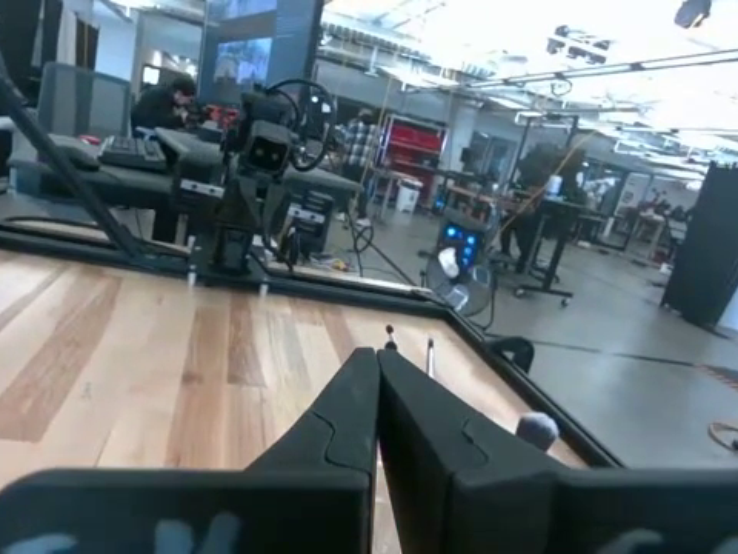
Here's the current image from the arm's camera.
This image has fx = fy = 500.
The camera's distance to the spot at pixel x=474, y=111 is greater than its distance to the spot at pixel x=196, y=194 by 4.6 metres.
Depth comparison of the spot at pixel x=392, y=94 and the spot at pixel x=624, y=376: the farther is the spot at pixel x=392, y=94.
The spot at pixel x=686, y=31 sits 4.7 metres from the camera.
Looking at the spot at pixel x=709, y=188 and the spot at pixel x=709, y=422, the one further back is the spot at pixel x=709, y=188.
